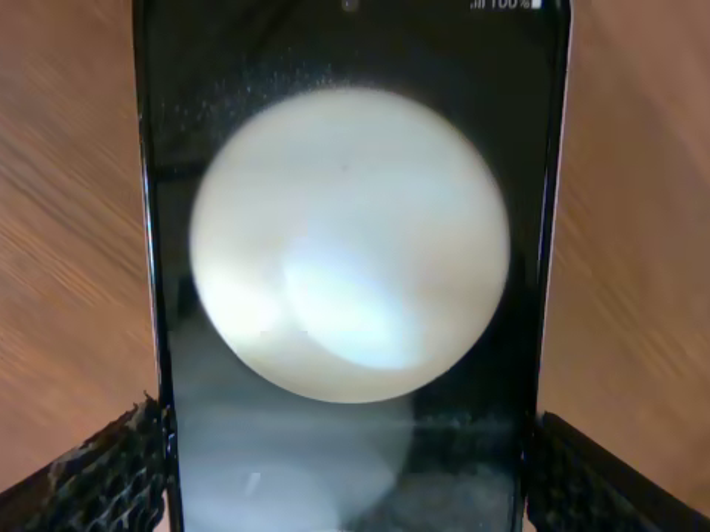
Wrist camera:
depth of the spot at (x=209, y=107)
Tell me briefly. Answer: Along the camera's viewing axis, the spot at (x=209, y=107) is 3.4 inches out.
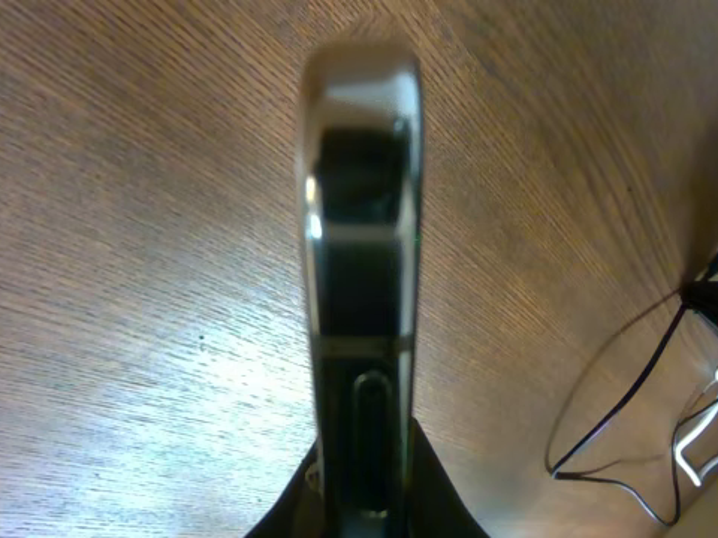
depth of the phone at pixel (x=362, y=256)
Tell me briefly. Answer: Along the camera's viewing axis, the phone at pixel (x=362, y=256) is 2.0 inches out.
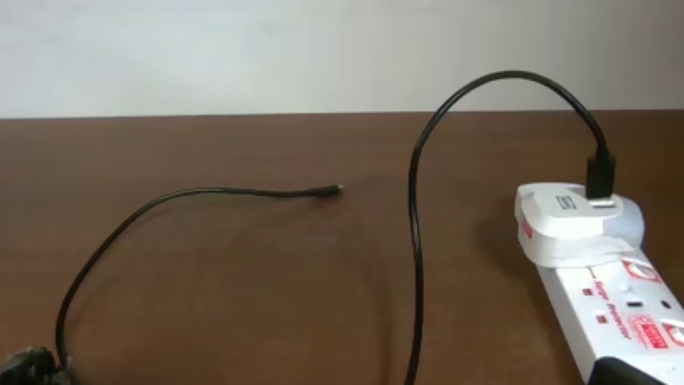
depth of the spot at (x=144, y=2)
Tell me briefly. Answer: Along the camera's viewing axis, the spot at (x=144, y=2) is 22.2 inches out.
